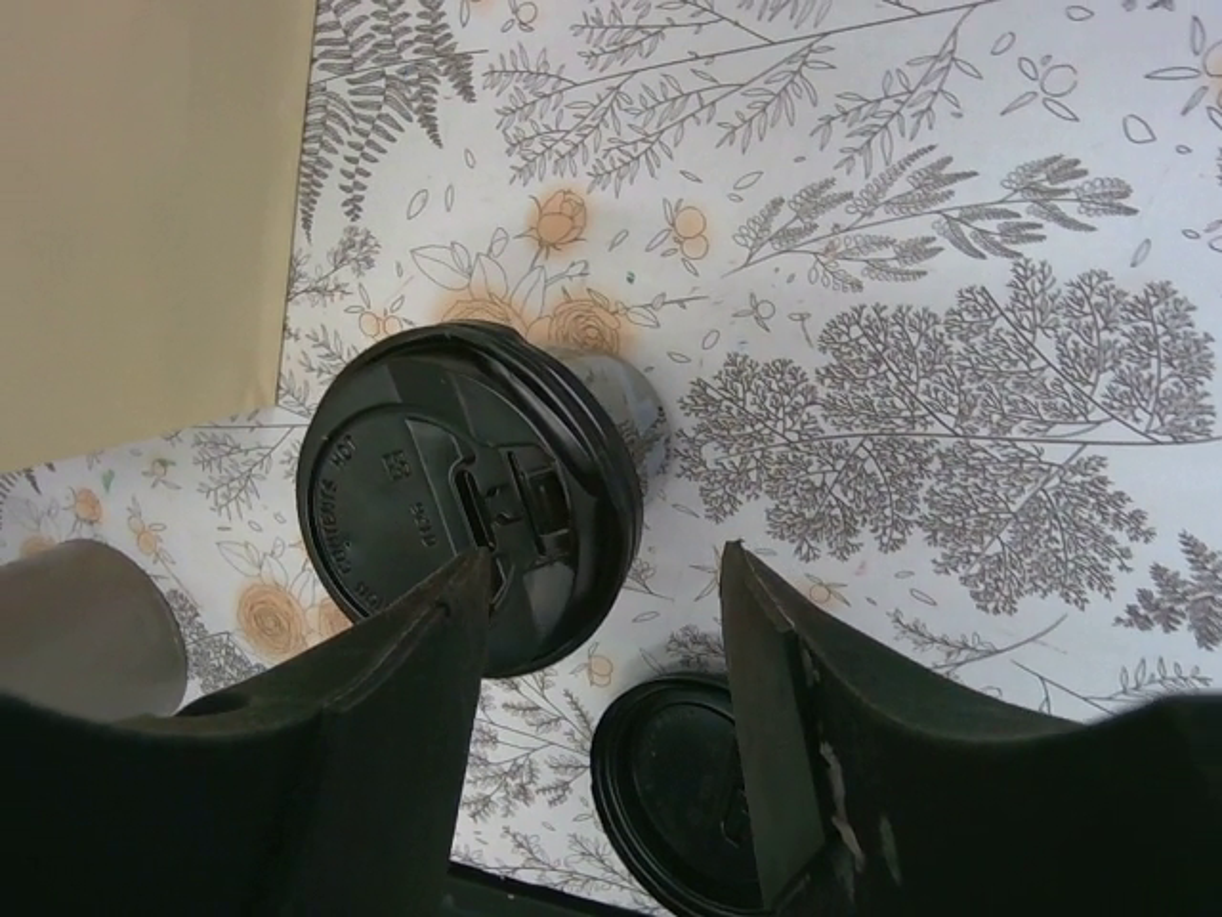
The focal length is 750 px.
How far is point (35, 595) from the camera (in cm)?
33.1
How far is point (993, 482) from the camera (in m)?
0.229
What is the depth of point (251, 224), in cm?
26.9
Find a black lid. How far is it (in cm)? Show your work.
Pixel: (455, 438)
Edges: (311, 423), (631, 558)
Span in the image = sqrt((631 - 311)^2 + (558 - 423)^2) = 347 px
Physical span: about 8.4 cm
Depth = focal length * physical span / span in the image = 750 * 8.4 / 347 = 18.2 cm
